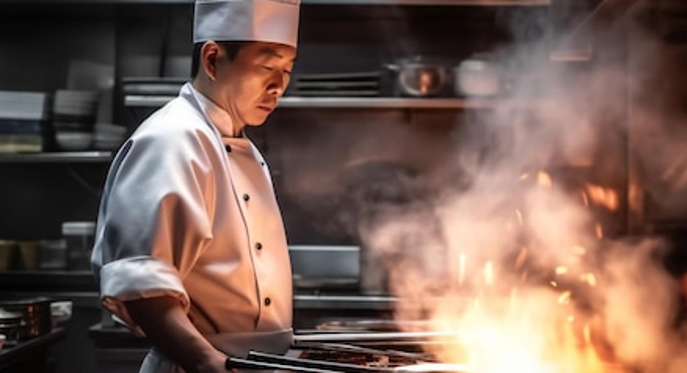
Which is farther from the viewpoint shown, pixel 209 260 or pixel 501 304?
pixel 501 304

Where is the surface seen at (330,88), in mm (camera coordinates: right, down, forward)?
(-62, -459, 4621)

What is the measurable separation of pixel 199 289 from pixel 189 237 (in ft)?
0.68

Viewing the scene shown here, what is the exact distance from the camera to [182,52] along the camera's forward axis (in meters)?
5.13

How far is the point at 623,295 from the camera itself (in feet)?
12.3

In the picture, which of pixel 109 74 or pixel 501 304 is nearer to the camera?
pixel 501 304

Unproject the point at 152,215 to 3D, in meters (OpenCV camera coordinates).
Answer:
(-0.39, 0.06, 2.02)

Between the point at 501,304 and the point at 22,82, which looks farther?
the point at 22,82

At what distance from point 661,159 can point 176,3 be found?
7.76 feet

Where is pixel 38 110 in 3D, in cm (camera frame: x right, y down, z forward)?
(-148, -37, 478)

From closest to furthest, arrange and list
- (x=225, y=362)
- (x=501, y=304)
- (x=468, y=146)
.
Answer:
(x=225, y=362) → (x=501, y=304) → (x=468, y=146)

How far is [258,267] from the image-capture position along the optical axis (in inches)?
90.7

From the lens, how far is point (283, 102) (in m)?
4.53

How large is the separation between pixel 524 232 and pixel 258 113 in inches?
97.7

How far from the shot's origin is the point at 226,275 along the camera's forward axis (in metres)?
2.22

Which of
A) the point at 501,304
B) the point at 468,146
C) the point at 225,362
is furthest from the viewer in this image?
the point at 468,146

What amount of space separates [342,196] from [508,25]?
1220 mm

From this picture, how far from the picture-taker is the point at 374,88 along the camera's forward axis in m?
4.60

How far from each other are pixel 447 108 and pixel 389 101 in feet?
1.85

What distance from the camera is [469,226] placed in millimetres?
4968

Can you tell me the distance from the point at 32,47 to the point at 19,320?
2136mm

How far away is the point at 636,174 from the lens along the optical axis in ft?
13.8
